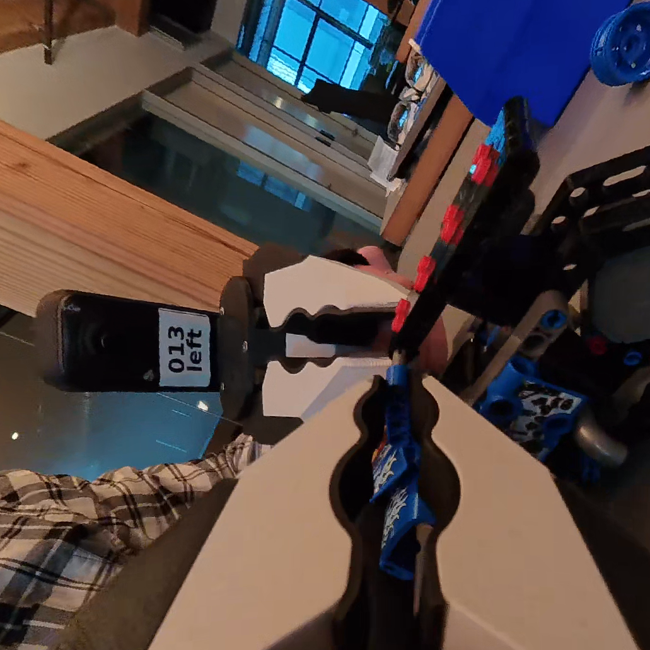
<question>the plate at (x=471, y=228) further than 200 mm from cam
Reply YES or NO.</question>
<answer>NO</answer>
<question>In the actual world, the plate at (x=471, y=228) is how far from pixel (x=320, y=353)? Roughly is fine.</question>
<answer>about 139 mm</answer>
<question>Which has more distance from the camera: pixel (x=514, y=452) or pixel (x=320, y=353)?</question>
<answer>pixel (x=320, y=353)</answer>
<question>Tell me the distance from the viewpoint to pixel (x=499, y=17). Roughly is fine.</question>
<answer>about 336 mm</answer>
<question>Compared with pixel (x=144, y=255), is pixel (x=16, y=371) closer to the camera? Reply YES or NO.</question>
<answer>NO</answer>
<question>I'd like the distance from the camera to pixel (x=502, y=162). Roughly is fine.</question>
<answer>about 115 mm</answer>
